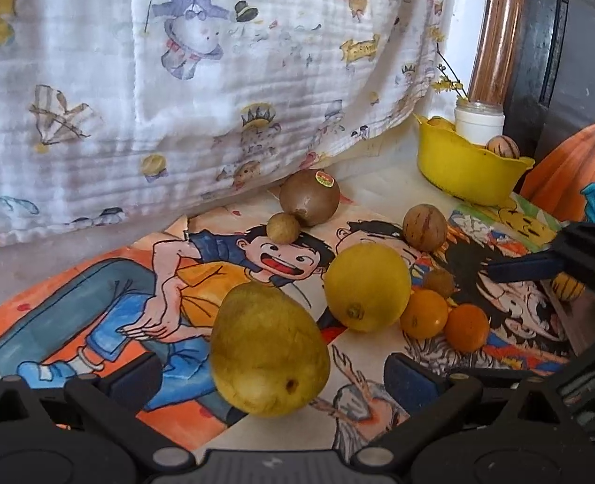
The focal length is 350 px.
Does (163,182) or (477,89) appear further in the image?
(477,89)

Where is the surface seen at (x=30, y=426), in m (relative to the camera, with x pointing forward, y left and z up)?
(0.050, 0.057, -0.039)

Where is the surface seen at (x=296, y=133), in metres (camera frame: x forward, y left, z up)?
(0.270, 0.000, 0.087)

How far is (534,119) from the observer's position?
67.9 cm

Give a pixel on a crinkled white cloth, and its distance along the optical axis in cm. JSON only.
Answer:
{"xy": [129, 86], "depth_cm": 14.5}

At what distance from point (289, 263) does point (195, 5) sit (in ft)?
0.635

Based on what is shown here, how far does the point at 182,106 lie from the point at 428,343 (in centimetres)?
21.2

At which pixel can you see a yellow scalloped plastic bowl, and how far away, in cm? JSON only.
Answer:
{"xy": [465, 166], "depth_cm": 45.2}

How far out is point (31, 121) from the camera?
0.381 ft

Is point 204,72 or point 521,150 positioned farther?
point 521,150

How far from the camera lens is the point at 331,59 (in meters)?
0.252

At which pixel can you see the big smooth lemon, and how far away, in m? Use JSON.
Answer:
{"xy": [367, 286], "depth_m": 0.194}

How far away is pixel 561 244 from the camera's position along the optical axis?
0.579ft

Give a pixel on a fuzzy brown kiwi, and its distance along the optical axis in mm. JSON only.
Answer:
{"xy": [310, 197], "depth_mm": 305}

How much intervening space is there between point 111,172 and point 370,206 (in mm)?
305

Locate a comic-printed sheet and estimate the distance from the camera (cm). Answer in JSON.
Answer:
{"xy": [92, 302], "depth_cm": 17.8}

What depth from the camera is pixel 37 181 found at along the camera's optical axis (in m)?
0.132

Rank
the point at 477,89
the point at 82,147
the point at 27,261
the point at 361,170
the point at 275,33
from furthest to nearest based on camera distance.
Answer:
the point at 477,89
the point at 361,170
the point at 275,33
the point at 27,261
the point at 82,147

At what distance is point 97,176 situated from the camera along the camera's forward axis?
0.512 ft

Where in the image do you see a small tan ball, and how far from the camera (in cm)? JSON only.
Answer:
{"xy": [283, 227], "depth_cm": 28.2}

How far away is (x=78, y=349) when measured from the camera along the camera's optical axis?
0.149m

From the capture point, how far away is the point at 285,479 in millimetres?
50

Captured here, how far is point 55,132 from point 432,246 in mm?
319
